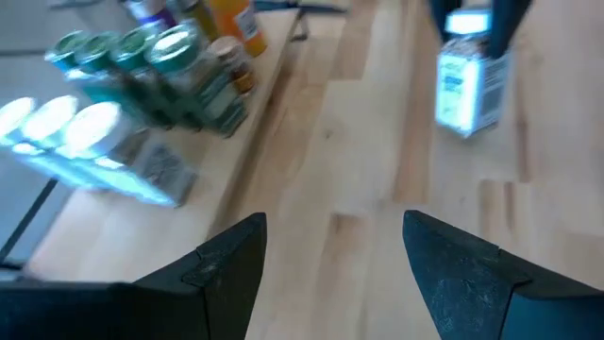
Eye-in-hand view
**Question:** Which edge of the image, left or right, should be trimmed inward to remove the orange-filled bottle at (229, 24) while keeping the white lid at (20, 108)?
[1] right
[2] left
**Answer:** [1]

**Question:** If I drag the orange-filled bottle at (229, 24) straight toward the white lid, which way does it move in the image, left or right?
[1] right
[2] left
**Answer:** [2]

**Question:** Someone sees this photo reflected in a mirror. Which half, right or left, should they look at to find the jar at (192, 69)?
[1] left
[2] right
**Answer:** [2]

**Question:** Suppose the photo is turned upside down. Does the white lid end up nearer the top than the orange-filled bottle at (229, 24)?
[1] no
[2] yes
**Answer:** [2]

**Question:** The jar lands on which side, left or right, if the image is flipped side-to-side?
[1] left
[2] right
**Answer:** [2]

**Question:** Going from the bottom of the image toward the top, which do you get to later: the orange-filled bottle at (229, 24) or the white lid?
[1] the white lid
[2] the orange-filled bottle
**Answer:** [2]

